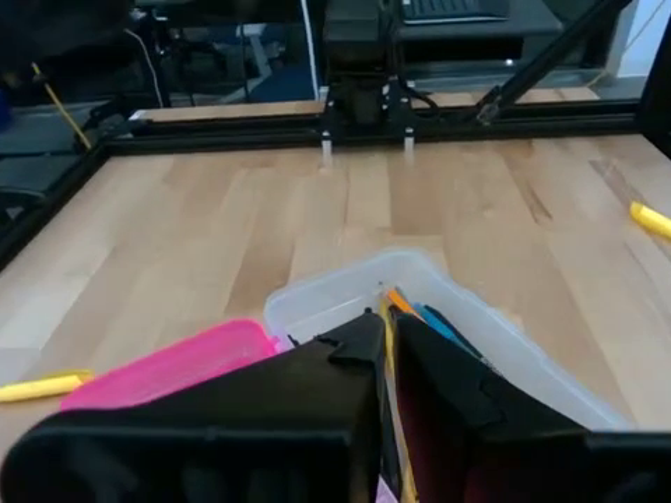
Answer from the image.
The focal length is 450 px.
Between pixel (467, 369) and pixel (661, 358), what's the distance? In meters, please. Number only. 0.314
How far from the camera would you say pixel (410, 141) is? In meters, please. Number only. 0.590
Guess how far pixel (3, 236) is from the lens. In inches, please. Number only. 18.3
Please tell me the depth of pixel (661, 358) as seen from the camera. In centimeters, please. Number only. 30.9
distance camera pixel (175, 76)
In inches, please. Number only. 132.4
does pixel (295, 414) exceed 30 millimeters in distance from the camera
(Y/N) Y.
